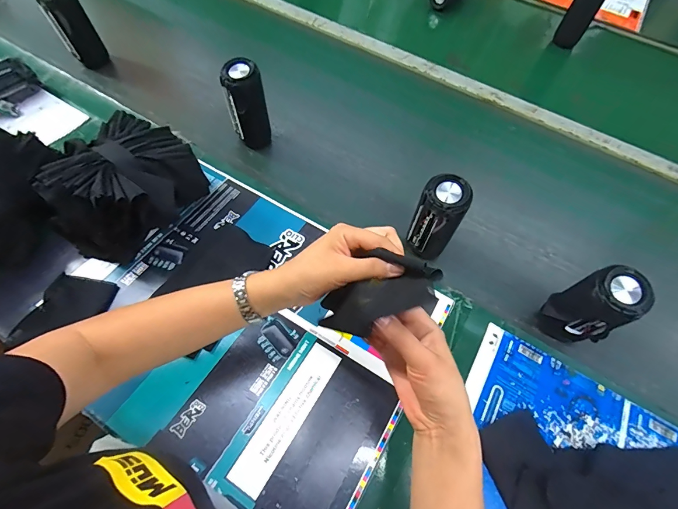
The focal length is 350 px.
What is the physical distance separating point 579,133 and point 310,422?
0.763 meters

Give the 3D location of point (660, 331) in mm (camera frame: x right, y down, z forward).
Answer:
(476, 114, 520)

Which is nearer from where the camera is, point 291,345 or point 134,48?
point 291,345

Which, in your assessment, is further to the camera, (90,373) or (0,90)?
(0,90)

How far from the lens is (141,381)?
434mm

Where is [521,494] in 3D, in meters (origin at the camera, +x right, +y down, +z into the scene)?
(0.208, 0.273, 0.401)

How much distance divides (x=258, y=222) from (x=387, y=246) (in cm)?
29.7

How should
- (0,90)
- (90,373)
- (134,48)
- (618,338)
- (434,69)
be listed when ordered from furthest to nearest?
(134,48) > (434,69) > (0,90) > (618,338) > (90,373)

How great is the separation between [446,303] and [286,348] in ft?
0.783

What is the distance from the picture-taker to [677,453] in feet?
1.430

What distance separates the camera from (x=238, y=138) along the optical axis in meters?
0.653

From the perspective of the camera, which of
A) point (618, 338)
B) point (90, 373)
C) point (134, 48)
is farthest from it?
point (134, 48)

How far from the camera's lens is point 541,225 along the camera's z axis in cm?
62.8

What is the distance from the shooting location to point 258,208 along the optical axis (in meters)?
0.581

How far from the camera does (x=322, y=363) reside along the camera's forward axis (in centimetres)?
46.2

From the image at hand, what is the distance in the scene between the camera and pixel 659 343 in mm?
512

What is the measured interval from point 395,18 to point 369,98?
0.840 metres

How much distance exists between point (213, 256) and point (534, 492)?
50.2 cm

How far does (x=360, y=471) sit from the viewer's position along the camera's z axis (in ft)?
1.325

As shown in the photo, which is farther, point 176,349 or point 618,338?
point 618,338

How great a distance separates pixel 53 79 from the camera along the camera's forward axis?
0.666 m

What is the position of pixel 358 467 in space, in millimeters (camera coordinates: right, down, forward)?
(23, 245, 406)

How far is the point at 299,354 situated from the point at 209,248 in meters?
0.206
